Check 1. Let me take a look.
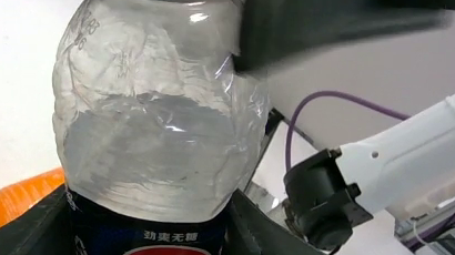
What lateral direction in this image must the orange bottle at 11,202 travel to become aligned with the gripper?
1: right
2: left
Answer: 1
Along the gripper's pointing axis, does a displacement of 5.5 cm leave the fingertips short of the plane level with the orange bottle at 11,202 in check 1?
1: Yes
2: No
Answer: 1
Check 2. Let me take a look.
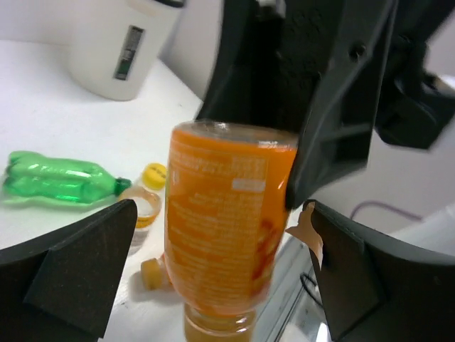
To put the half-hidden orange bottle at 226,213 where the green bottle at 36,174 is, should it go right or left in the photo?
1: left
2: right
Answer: 1
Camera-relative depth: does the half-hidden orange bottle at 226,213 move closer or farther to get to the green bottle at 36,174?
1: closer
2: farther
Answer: 2
